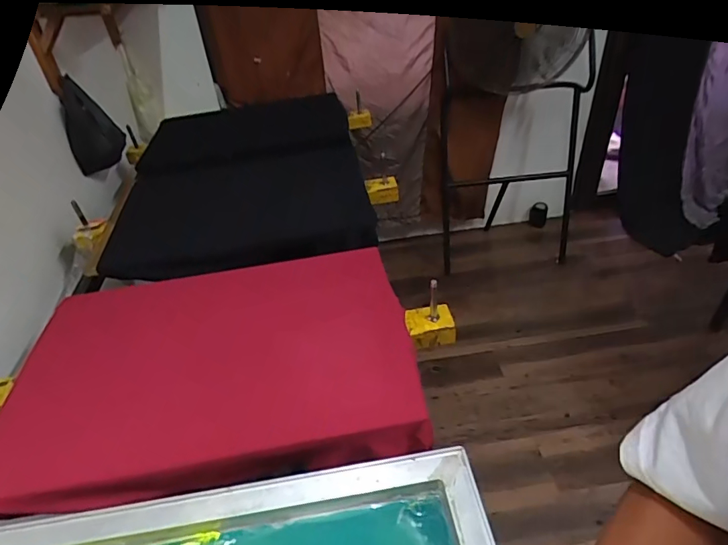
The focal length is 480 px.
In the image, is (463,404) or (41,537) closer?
(41,537)

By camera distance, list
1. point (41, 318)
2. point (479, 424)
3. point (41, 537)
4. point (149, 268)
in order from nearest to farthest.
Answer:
1. point (41, 537)
2. point (41, 318)
3. point (149, 268)
4. point (479, 424)

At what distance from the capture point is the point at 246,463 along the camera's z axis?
0.624 m

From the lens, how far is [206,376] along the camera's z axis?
2.213 ft

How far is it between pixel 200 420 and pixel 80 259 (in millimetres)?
703

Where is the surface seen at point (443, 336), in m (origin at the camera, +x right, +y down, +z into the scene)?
(0.132, 0.107, 0.792)

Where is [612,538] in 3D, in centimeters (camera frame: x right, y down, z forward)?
(18.0, 19.3, 34.3)

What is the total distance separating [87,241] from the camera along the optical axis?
110.5 centimetres

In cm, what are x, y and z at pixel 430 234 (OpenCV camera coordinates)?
(32.2, -18.8, 231.5)

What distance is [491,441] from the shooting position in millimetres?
1527

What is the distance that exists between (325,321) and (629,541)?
1.706 ft

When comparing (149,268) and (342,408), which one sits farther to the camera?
(149,268)

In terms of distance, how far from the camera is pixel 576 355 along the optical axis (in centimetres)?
178.8

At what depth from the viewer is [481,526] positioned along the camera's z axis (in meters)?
0.492

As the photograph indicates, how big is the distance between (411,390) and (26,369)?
631 millimetres

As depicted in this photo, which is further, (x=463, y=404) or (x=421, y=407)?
(x=463, y=404)

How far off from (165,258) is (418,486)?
1022mm

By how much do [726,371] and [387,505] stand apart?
14.68 inches

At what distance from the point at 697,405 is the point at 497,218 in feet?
7.216

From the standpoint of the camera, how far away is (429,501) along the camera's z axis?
536mm

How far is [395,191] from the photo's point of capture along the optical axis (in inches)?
44.48

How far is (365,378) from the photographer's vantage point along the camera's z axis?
0.713 m

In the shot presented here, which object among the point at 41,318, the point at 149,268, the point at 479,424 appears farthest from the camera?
the point at 479,424
